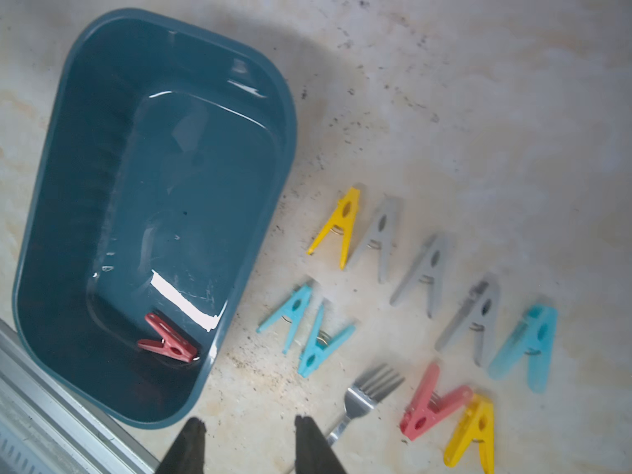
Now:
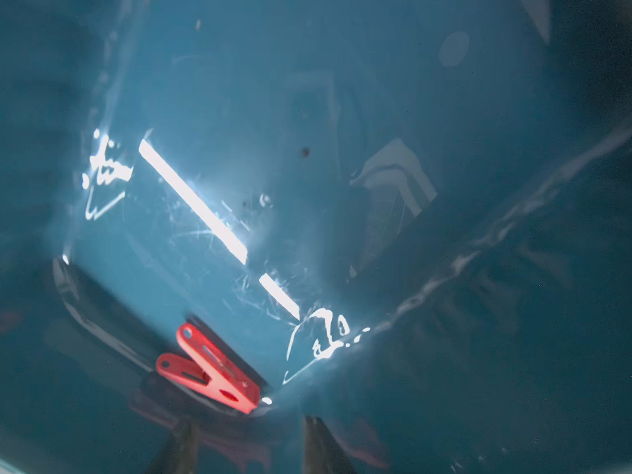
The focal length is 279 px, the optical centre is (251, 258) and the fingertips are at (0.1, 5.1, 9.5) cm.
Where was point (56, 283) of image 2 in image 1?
[87, 305]
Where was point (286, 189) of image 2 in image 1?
[183, 230]
